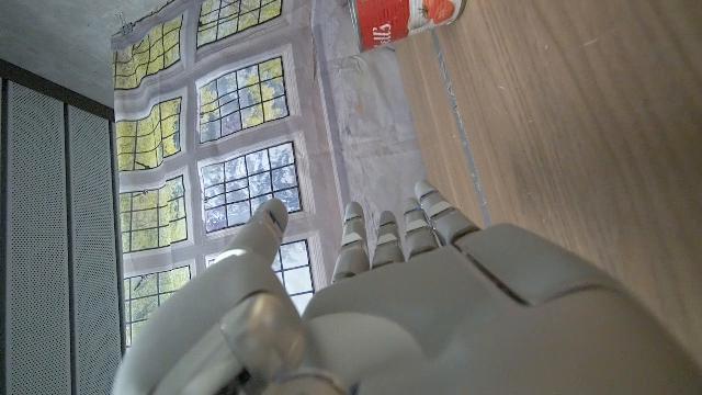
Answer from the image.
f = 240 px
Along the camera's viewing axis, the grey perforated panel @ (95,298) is 45 inches out.
